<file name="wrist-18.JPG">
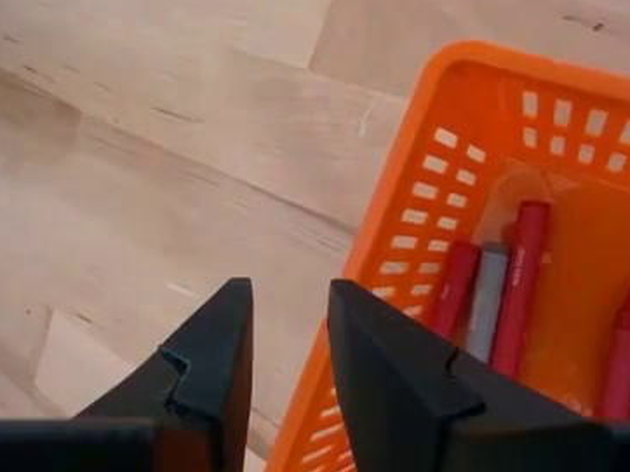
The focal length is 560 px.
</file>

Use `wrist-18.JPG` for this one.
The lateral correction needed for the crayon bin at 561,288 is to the right.
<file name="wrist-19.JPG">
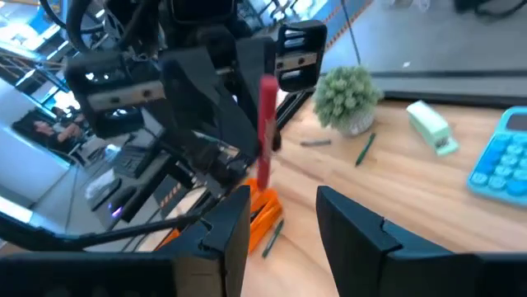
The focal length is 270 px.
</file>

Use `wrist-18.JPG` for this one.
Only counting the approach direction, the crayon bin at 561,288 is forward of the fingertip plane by 4 cm.
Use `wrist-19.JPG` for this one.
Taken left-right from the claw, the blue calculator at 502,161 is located 33 cm to the right.
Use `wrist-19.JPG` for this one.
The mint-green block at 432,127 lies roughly 44 cm from the fingertips.
